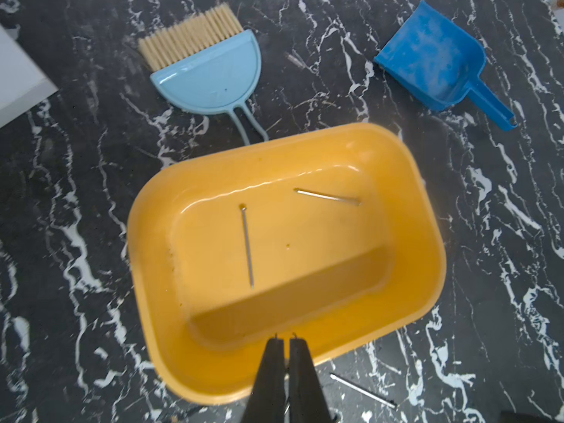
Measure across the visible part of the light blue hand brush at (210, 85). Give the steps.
True size ≈ 10.1 cm
Endpoints: (171, 102), (261, 65)
Apparent size = √((261 − 171)² + (102 − 65)²) = 97 px
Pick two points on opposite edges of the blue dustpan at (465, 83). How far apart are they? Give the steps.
True size ≈ 19.7 cm
Endpoints: (399, 29), (516, 125)
Apparent size = √((516 − 399)² + (125 − 29)²) = 151 px
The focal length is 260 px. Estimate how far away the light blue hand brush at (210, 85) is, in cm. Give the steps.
Depth = focal length × true size ÷ apparent size = 260 × 10.1 ÷ 97 = 27.1 cm
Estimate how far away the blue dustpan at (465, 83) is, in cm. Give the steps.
Depth = focal length × true size ÷ apparent size = 260 × 19.7 ÷ 151 = 33.9 cm
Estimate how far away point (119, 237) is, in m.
0.235
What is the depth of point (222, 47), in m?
0.276
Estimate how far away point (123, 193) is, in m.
0.242
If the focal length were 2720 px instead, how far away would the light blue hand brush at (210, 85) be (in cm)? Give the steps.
Depth = focal length × true size ÷ apparent size = 2720 × 10.1 ÷ 97 = 283.2 cm
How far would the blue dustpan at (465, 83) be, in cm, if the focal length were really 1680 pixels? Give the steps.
Depth = focal length × true size ÷ apparent size = 1680 × 19.7 ÷ 151 = 219.2 cm
